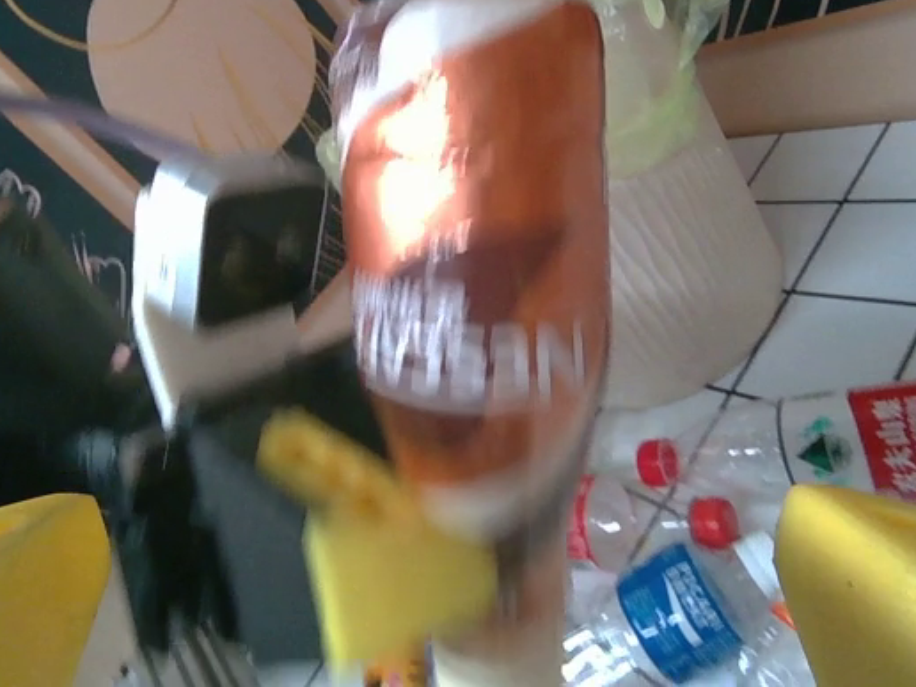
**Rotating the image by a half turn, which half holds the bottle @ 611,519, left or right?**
Left

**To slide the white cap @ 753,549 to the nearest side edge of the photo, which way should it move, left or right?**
Right

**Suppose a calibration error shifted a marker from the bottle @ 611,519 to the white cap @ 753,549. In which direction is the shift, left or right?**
Right

